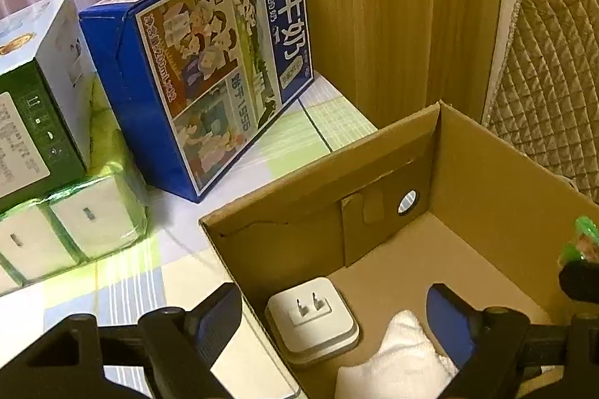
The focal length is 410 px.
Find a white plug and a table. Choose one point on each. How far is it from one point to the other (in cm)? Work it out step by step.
White plug: pixel (313, 320), depth: about 30.2 cm
Table: pixel (15, 331), depth: about 31.8 cm
Offset in the image plane: about 32.2 cm
Depth offset = 31.8 - 30.2 = 1.6 cm
Total distance = sqrt(offset in the image plane^2 + depth offset^2) = sqrt(32.2^2 + 1.6^2) = 32.2 cm
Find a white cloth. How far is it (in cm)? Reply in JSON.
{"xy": [396, 364], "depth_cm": 25.8}
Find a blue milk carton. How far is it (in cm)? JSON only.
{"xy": [214, 66], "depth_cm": 40.3}
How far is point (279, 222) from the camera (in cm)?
28.6
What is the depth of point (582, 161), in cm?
65.6
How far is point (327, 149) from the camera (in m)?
0.495
